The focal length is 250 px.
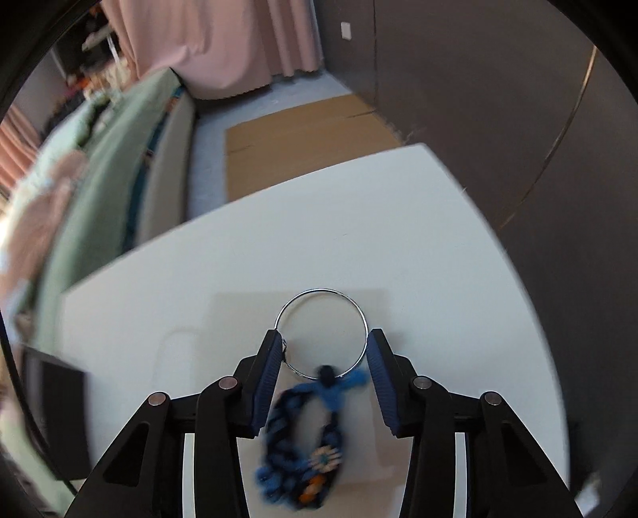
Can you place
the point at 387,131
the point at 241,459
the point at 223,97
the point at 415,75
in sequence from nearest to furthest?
the point at 241,459 → the point at 415,75 → the point at 387,131 → the point at 223,97

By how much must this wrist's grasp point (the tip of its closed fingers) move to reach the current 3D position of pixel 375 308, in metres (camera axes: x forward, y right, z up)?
(0.008, 0.028, 0.017)

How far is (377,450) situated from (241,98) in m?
1.627

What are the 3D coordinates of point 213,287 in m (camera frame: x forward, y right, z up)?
(0.157, -0.075, -0.009)

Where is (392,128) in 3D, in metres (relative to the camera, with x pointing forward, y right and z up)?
(0.826, 0.276, 0.577)

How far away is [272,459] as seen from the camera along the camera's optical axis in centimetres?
9.9

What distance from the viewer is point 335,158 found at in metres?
0.802

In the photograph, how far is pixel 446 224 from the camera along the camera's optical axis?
150 millimetres

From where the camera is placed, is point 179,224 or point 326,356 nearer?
point 326,356

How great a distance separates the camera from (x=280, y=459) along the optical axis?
9.8 cm

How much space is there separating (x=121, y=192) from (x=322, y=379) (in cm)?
54.7

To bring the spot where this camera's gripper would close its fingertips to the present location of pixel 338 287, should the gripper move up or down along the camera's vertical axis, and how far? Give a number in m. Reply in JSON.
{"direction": "up", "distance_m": 0.029}

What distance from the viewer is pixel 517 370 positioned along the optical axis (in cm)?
10.6

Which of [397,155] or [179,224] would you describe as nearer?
[397,155]

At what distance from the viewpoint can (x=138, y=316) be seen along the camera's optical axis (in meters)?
0.156

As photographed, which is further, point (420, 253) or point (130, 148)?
point (130, 148)

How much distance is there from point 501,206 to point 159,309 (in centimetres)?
66.2

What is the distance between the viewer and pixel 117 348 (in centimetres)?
14.7

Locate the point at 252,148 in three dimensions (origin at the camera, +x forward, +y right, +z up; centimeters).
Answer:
(89.5, -29.2, 52.4)

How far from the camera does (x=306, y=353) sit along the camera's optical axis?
0.434 feet

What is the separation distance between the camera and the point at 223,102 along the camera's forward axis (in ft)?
3.733

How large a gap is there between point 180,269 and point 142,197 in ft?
1.655

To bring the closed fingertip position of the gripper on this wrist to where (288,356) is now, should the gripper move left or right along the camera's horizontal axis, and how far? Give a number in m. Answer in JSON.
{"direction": "left", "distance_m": 0.020}

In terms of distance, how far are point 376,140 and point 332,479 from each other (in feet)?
3.178

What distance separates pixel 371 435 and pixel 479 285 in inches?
4.30

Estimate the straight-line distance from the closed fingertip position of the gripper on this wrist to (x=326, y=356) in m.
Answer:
0.009

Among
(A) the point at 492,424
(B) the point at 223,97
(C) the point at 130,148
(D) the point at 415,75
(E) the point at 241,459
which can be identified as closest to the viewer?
(A) the point at 492,424
